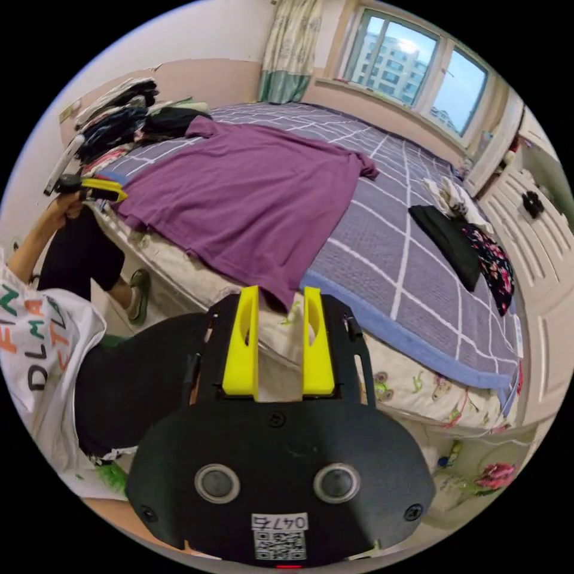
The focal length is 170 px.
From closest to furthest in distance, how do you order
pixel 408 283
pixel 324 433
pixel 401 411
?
pixel 324 433
pixel 401 411
pixel 408 283

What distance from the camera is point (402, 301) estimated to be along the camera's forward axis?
0.767 ft

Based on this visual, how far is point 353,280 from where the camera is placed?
235mm

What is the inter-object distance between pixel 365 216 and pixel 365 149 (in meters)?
0.63

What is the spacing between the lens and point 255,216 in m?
0.26

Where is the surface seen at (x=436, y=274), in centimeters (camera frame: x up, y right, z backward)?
(3.6, 32.6, -27.5)

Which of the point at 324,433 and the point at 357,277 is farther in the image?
the point at 357,277

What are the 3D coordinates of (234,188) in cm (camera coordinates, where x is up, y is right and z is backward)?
(20.0, -9.7, -28.3)

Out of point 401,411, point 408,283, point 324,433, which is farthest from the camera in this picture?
point 408,283

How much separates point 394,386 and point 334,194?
1.222 feet

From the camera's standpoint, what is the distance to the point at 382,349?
0.21 meters

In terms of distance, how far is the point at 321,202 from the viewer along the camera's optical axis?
0.30 metres

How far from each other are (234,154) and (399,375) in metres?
0.60

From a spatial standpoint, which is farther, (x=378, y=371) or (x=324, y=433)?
(x=378, y=371)

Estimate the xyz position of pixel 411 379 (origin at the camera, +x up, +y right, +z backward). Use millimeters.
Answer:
(-133, 192, -192)

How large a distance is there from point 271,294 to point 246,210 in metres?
0.16

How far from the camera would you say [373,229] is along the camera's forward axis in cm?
29.5

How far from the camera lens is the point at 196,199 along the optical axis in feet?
0.82

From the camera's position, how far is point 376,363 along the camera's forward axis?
0.649ft

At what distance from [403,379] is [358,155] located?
64.1 centimetres

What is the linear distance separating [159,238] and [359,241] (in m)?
0.35

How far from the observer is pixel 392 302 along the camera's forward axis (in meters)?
0.23

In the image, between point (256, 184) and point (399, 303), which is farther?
point (256, 184)
